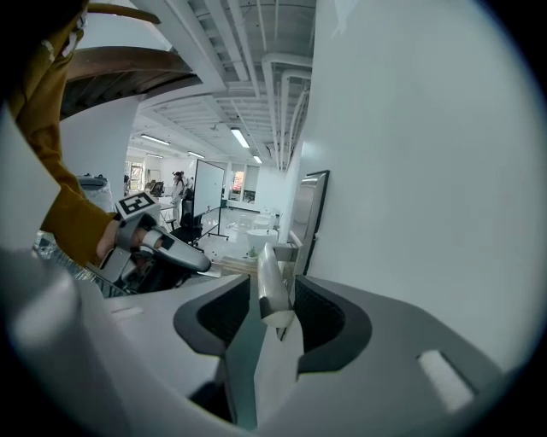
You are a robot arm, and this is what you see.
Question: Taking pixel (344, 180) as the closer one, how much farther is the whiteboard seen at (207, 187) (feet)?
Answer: Roughly 6.3 feet.

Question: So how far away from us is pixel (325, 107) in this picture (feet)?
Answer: The camera is 0.5 feet from pixel (325, 107).

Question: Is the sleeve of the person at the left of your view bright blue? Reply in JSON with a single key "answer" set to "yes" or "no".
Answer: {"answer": "no"}

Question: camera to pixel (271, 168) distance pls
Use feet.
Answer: I'd say 13.9 feet.

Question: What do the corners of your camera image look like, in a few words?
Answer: Dark, with heavy vignetting.

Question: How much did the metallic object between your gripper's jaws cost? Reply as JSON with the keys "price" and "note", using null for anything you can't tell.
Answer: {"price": null, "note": "I can't tell the price from a photo."}

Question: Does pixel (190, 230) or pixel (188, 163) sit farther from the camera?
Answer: The more distant is pixel (188, 163).

